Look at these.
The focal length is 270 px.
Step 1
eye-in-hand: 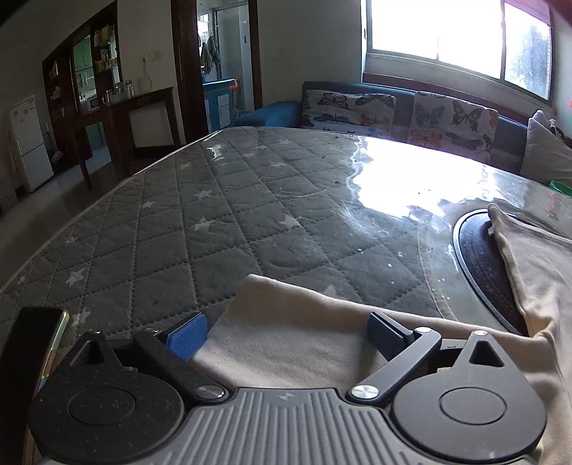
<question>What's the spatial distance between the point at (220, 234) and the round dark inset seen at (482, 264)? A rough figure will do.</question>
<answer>25 cm</answer>
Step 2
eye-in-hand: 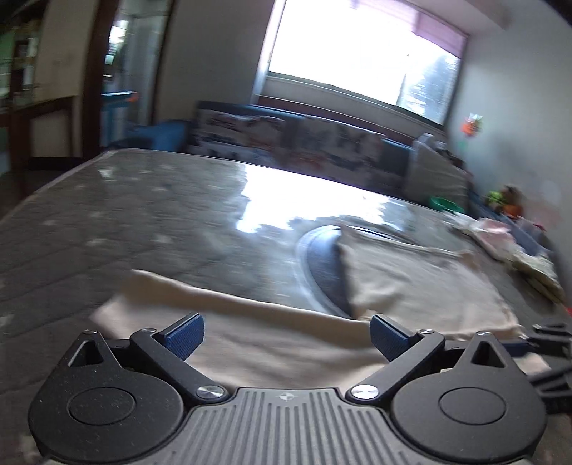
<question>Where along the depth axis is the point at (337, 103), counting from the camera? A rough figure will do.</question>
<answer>227 cm</answer>
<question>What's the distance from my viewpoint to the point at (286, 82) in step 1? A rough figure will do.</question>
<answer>173 cm</answer>
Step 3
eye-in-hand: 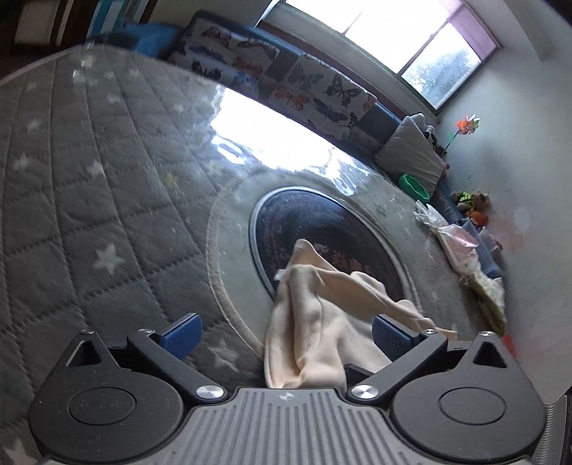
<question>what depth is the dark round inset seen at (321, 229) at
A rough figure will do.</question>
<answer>34 cm</answer>
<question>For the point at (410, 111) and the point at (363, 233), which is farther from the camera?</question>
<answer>The point at (410, 111)</answer>
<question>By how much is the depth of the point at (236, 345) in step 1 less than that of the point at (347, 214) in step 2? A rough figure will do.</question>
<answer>33 cm</answer>
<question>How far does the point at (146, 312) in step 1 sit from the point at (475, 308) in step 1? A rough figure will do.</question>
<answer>25 cm</answer>
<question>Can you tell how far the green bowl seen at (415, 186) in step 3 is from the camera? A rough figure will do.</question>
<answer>178 cm</answer>
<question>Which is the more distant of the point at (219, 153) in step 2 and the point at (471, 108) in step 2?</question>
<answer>The point at (471, 108) in step 2</answer>
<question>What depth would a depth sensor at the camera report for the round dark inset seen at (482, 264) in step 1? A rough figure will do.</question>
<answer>20 cm</answer>
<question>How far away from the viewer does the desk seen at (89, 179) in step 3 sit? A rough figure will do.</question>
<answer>18 cm</answer>
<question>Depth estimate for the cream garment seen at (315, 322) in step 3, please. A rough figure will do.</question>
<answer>20 cm</answer>
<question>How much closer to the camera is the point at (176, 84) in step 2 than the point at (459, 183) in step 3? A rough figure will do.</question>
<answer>35 cm</answer>
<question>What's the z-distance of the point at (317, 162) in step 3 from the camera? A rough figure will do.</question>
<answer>45 cm</answer>
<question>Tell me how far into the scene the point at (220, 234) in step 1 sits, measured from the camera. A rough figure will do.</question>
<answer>24 cm</answer>
